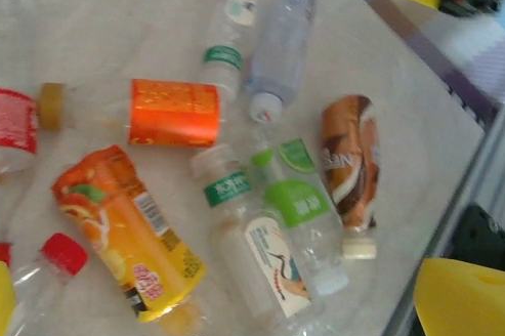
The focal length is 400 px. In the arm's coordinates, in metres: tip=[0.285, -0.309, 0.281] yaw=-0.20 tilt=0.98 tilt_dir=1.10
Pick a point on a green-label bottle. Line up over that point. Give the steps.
Green-label bottle: pixel (303, 200)
Spot straight below the gripper: (89, 317)
Gap right in the image ≈ 0.164 m
Gap up in the image ≈ 0.095 m
Image right, in the arm's axes = (cos(yaw), sin(yaw)) = (cos(-0.20), sin(-0.20)) = (0.980, -0.199)
Image up, in the arm's axes = (-sin(yaw), cos(yaw)) = (0.199, 0.980)
Move = gap right · image right + gap up · image up = 0.164 · (0.980, -0.199) + 0.095 · (0.199, 0.980) = (0.180, 0.060) m
Target = tip + move = (0.285, -0.309) + (0.180, 0.060) = (0.465, -0.249) m
Distance to move = √(0.180² + 0.060²) = 0.190 m
Already lined up (within 0.02 m)? 0.190 ≥ 0.02, so no
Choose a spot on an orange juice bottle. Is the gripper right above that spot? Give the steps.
Orange juice bottle: pixel (129, 236)
Spot straight below the gripper: (89, 317)
Gap right in the image ≈ 0.015 m
Gap up in the image ≈ 0.052 m
Image right, in the arm's axes = (cos(yaw), sin(yaw)) = (cos(-0.20), sin(-0.20)) = (0.980, -0.199)
Image up, in the arm's axes = (-sin(yaw), cos(yaw)) = (0.199, 0.980)
Move = gap right · image right + gap up · image up = 0.015 · (0.980, -0.199) + 0.052 · (0.199, 0.980) = (0.025, 0.048) m
Target = tip + move = (0.285, -0.309) + (0.025, 0.048) = (0.310, -0.261) m
Distance to move = √(0.025² + 0.048²) = 0.054 m
Lined up (within 0.02 m)? 0.054 ≥ 0.02, so no
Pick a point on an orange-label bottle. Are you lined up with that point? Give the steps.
Orange-label bottle: pixel (175, 113)
Spot straight below the gripper: (89, 317)
Gap right in the image ≈ 0.044 m
Gap up in the image ≈ 0.155 m
Image right, in the arm's axes = (cos(yaw), sin(yaw)) = (cos(-0.20), sin(-0.20)) = (0.980, -0.199)
Image up, in the arm's axes = (-sin(yaw), cos(yaw)) = (0.199, 0.980)
Move = gap right · image right + gap up · image up = 0.044 · (0.980, -0.199) + 0.155 · (0.199, 0.980) = (0.074, 0.143) m
Target = tip + move = (0.285, -0.309) + (0.074, 0.143) = (0.359, -0.166) m
Distance to move = √(0.074² + 0.143²) = 0.161 m
Lined up (within 0.02 m)? 0.161 ≥ 0.02, so no
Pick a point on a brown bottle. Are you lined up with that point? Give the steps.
Brown bottle: pixel (349, 159)
Spot straight below the gripper: (89, 317)
Gap right in the image ≈ 0.228 m
Gap up in the image ≈ 0.144 m
Image right, in the arm's axes = (cos(yaw), sin(yaw)) = (cos(-0.20), sin(-0.20)) = (0.980, -0.199)
Image up, in the arm's axes = (-sin(yaw), cos(yaw)) = (0.199, 0.980)
Move = gap right · image right + gap up · image up = 0.228 · (0.980, -0.199) + 0.144 · (0.199, 0.980) = (0.252, 0.096) m
Target = tip + move = (0.285, -0.309) + (0.252, 0.096) = (0.537, -0.213) m
Distance to move = √(0.252² + 0.096²) = 0.270 m
Lined up (within 0.02 m)? 0.270 ≥ 0.02, so no
